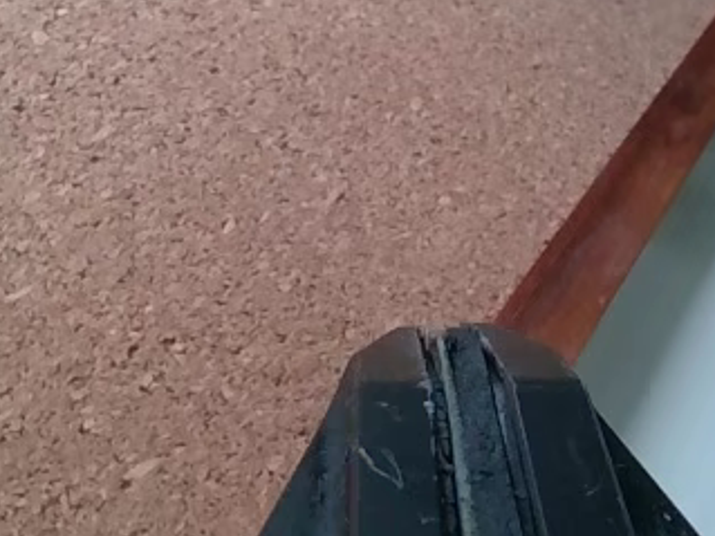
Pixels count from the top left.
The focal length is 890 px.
Question: what depth is point (534, 532) at
Report lengths in centimetres.
Answer: About 6.4 centimetres.

Question: I'm wondering how far point (639, 185) is from point (68, 436). Report lengths in centimetres.
Answer: About 13.7 centimetres.

Question: please estimate depth for point (420, 373)
Report lengths in centimetres.
Answer: About 7.9 centimetres.

Question: Between point (312, 247) and point (68, 436), which is further from where the shot was taken?
Answer: Point (312, 247).

Question: how far apart point (90, 483) and point (420, 373)
Report lengths in centimetres.
Answer: About 7.8 centimetres.

Question: What's the range from the camera to point (90, 483)? Report lengths in centimetres.
Answer: About 13.6 centimetres.

Question: Guess how far point (216, 442) is from the lens. Report lengths in centimetres.
Answer: About 14.5 centimetres.

Question: Camera-to-point (639, 185) range? Report lengths in centimetres.
Answer: About 20.4 centimetres.

